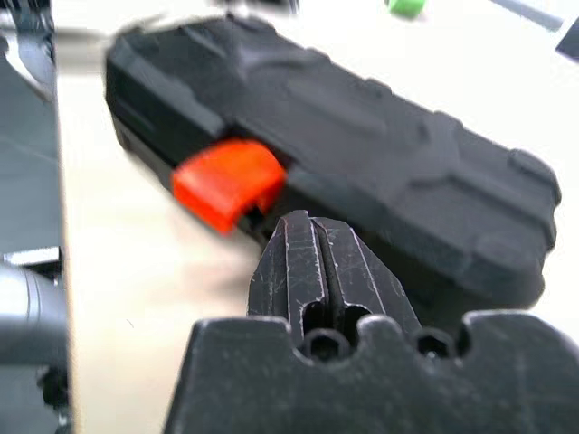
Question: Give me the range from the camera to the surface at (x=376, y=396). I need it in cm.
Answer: 4.1

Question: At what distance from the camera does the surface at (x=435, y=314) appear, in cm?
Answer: 12.9

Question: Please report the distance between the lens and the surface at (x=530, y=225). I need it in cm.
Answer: 13.8

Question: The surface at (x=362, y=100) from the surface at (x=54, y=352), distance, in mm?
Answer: 427

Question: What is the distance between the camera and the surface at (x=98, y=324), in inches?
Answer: 5.7

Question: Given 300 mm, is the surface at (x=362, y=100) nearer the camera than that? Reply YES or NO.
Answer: YES.

